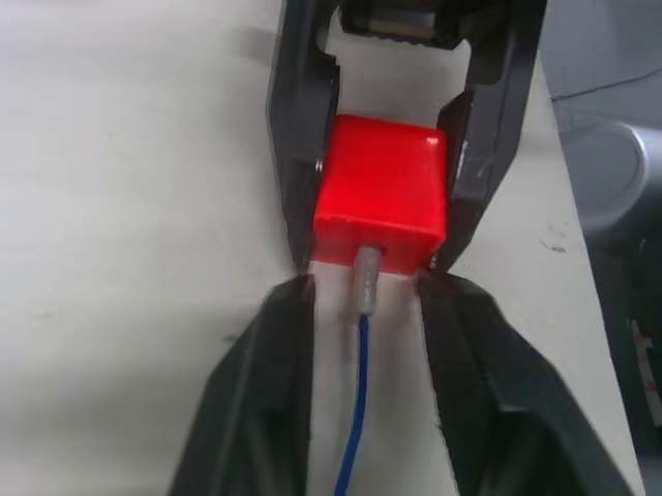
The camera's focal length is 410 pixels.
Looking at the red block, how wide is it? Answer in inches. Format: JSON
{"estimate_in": 1.1}
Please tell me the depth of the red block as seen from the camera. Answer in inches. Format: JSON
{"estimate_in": 3.6}
